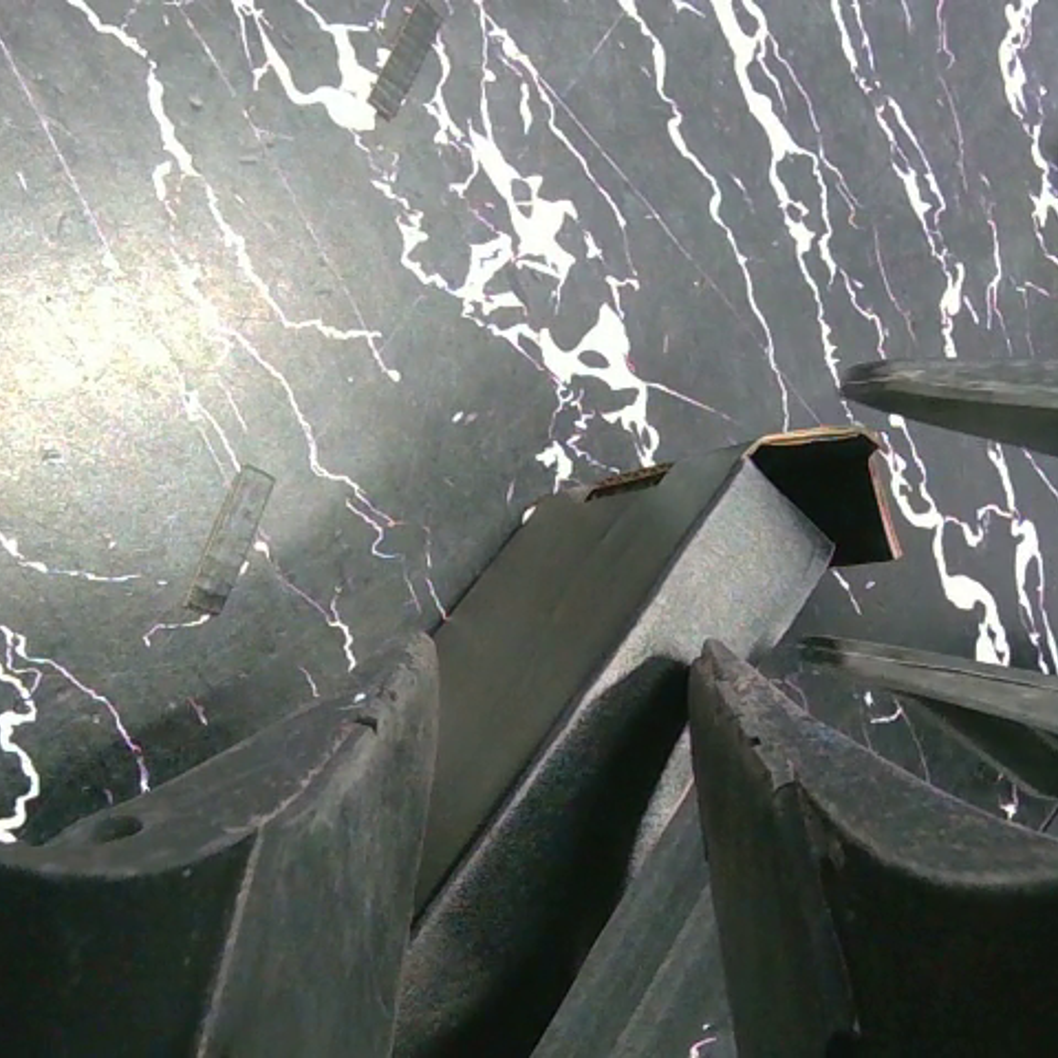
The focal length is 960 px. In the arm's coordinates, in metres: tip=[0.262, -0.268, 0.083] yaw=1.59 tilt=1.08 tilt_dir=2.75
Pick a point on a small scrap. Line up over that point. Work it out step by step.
Small scrap: at (236, 519)
Spot straight below the gripper: (558, 651)
Offset right in the picture ≈ -0.029 m
Offset up in the picture ≈ 0.025 m
Picture right, in the arm's axes = (cos(yaw), sin(yaw)) = (cos(1.59), sin(1.59)) = (-0.019, 1.000)
Picture up, in the arm's axes = (-sin(yaw), cos(yaw)) = (-1.000, -0.019)
Move = offset right * picture right + offset up * picture up = -0.029 * (-0.019, 1.000) + 0.025 * (-1.000, -0.019) = (-0.024, -0.029) m
Target = tip + move = (0.262, -0.268) + (-0.024, -0.029) = (0.238, -0.297) m
Length of the move = sqrt((-0.024)^2 + (-0.029)^2) = 0.038 m
Lined up to begin with (within 0.02 m)? 0.038 >= 0.02, so no
